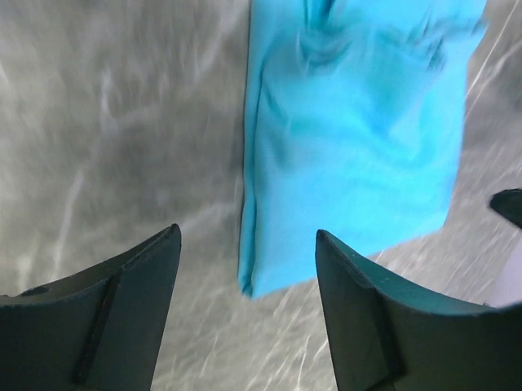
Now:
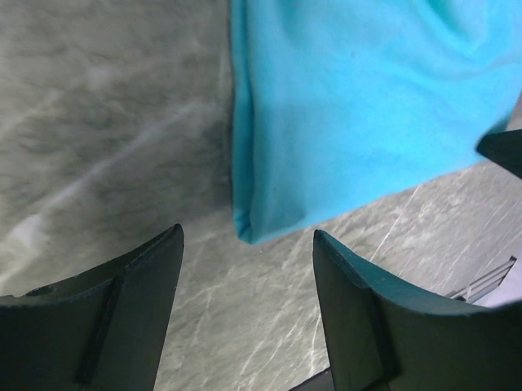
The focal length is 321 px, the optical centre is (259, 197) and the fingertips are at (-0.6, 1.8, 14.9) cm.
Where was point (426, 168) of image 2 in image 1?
[384, 239]
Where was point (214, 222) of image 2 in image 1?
[224, 280]
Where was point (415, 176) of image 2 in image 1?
[378, 243]
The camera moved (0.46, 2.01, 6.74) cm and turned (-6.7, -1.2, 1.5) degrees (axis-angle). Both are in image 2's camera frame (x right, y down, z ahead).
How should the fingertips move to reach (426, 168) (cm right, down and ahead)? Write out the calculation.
Match in image 1: (384, 239)
Lens distortion: small
Corrected for the turn = (384, 239) rotated by (6.7, 1.2, -1.5) degrees = (391, 198)
Disparity in x = 391 - 426 = -35 px
Pixels from centre = 391 - 259 = 132 px
Depth = (focal length × move right - pixels from centre × move ahead) / disparity = (321 × 0.46 - 132 × 6.74) / (-35) = (147.66 - 889.68) / (-35) = -742.02 / (-35) = 21.2 cm
Right of the camera ≈ 11.2 cm
Down from the camera ≈ -2.0 cm
Offset = (right, down, depth) - fingertips = (11.2, -2.0, 21.2) - (-0.6, 1.8, 14.9) = (11.8, -3.8, 6.3) cm
Between the fingers? no
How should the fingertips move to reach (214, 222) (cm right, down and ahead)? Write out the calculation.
Match in image 1: (224, 280)
Lens distortion: small
Corrected for the turn = (224, 280) rotated by (6.7, 1.2, -1.5) degrees = (233, 242)
Disparity in y = 242 - 222 = 20 px
Pixels from centre = 242 - 197 = 45 px
Depth = (focal length × move down - pixels from centre × move ahead) / disparity = (321 × 2.01 - 45 × 6.74) / 20 = (645.21 - 303.3) / 20 = 341.91 / 20 = 17.1 cm
Right of the camera = (x - centre x) × depth / focal length = (214 - 259) × 17.1 / 321 = -2.4 cm
Down from the camera = (y - centre y) × depth / focal length = (222 - 197) × 17.1 / 321 = 1.3 cm
Offset = (right, down, depth) - fingertips = (-2.4, 1.3, 17.1) - (-0.6, 1.8, 14.9) = (-1.8, -0.5, 2.2) cm
Between the fingers? no
